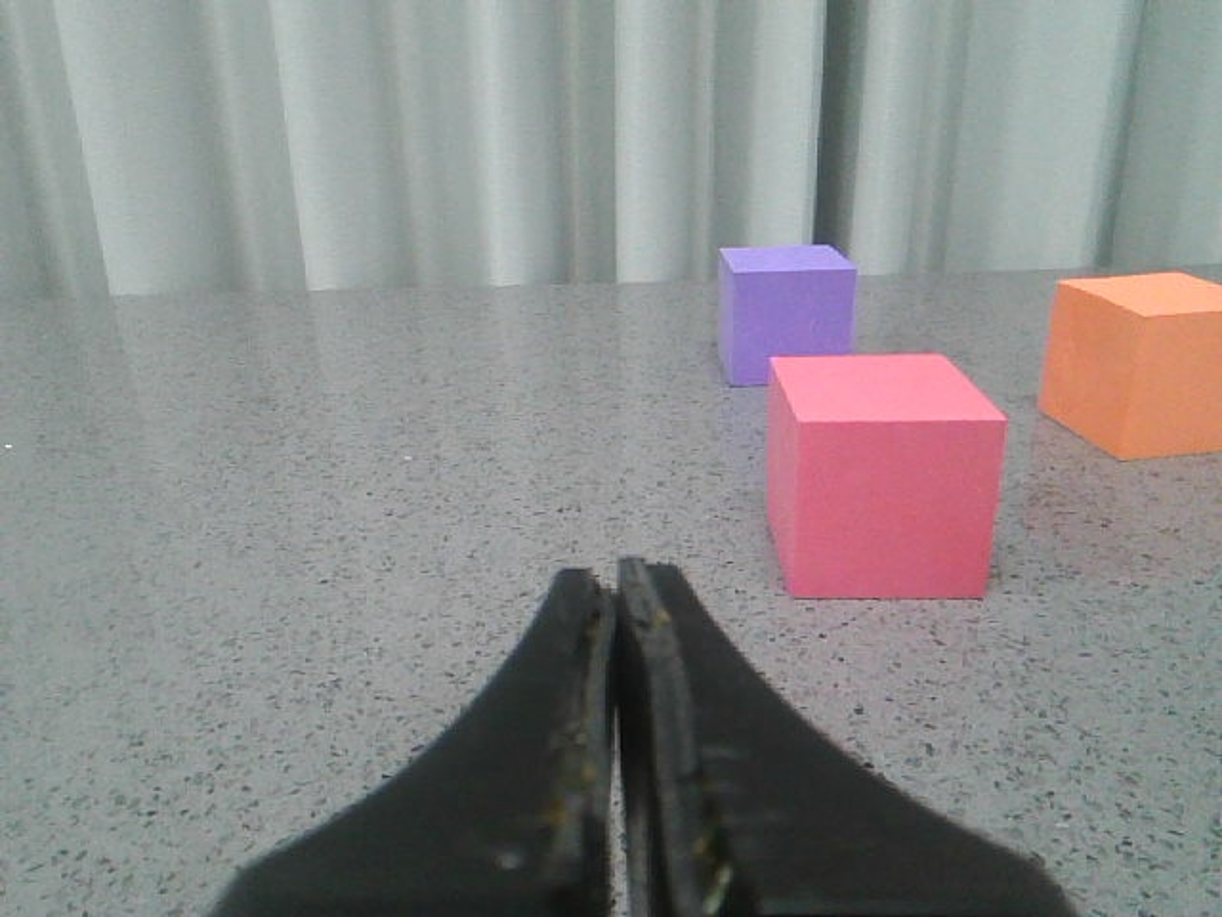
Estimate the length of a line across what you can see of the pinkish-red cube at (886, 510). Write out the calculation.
Physical size ≈ 8.2 cm
Edge pixels: (886, 356), (886, 597)
Size in pixels = 597 - 356 = 241 px
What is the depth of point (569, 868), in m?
0.060
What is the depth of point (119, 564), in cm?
32.9
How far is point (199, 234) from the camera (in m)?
0.706
